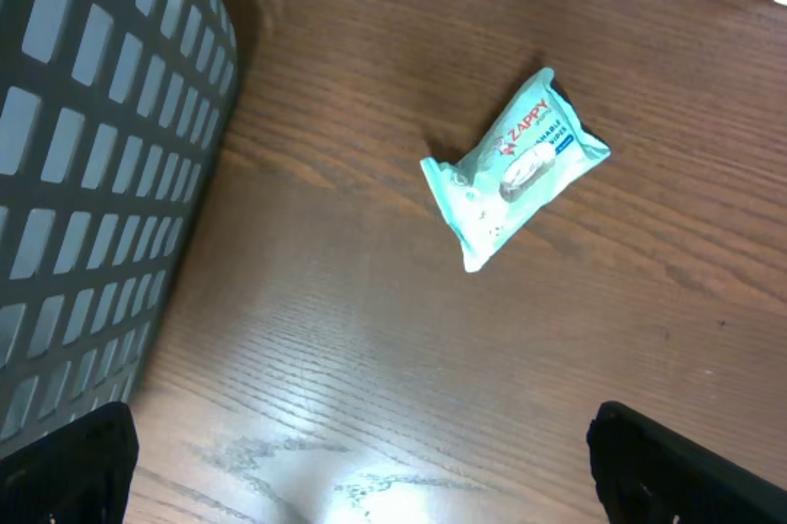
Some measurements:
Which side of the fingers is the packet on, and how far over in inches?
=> 4.4 inches to the right
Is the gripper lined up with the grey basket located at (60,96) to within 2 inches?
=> no
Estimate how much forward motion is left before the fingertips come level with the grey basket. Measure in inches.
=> around 3.7 inches
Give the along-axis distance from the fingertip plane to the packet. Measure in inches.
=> around 9.0 inches
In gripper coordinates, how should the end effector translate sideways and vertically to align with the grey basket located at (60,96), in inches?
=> 3.9 inches to the left, then 2.1 inches up
